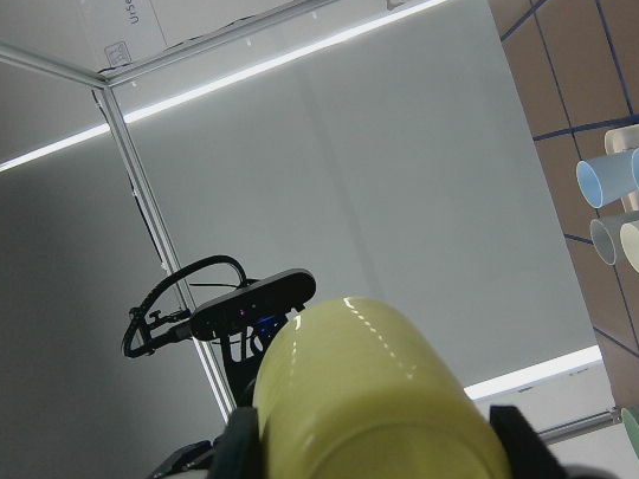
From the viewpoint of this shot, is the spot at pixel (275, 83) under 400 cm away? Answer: Yes
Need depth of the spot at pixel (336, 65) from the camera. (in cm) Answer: The camera is 238 cm from the spot at pixel (336, 65).
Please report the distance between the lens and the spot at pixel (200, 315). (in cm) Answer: 39 cm.
